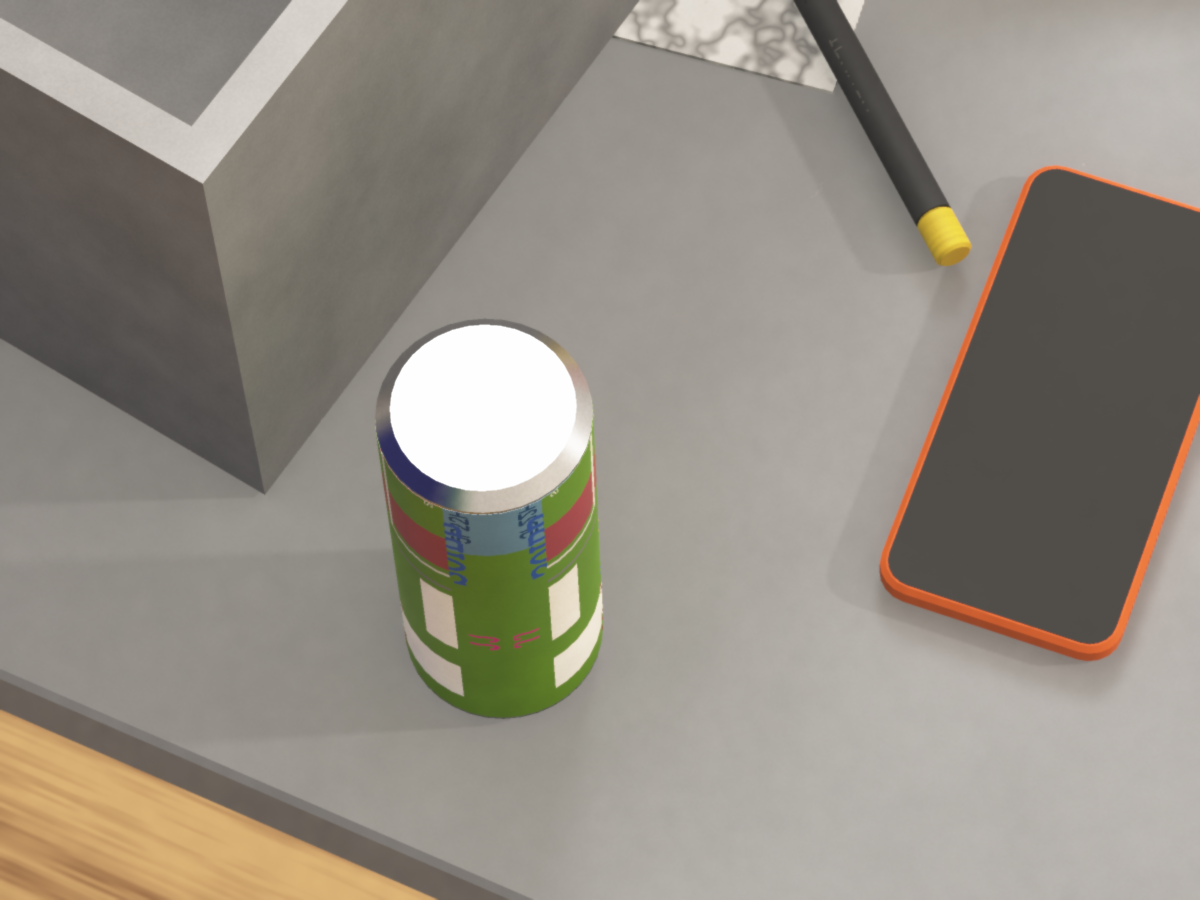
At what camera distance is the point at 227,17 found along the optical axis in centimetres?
127.9

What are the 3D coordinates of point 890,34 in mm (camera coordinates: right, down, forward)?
(84, -120, 1277)

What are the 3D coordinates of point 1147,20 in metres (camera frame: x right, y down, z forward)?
(0.158, -0.124, 1.277)

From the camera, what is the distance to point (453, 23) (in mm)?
1157

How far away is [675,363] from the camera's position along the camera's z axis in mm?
1230

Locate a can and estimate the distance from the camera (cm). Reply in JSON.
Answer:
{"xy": [493, 515], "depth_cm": 106.8}

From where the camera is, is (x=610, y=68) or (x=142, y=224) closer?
(x=142, y=224)

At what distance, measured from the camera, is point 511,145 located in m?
1.247

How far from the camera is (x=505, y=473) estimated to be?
106.7 centimetres

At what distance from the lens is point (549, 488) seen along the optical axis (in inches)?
42.07

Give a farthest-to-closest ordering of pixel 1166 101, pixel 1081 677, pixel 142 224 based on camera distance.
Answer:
pixel 1166 101, pixel 1081 677, pixel 142 224

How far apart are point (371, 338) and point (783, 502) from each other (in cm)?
12.3

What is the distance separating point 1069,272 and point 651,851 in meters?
0.205

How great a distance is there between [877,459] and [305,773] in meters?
0.179

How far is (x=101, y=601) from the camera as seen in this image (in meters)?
1.201

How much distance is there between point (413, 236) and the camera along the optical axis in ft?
3.980

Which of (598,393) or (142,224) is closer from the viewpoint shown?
(142,224)

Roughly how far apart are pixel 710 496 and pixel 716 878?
0.365ft
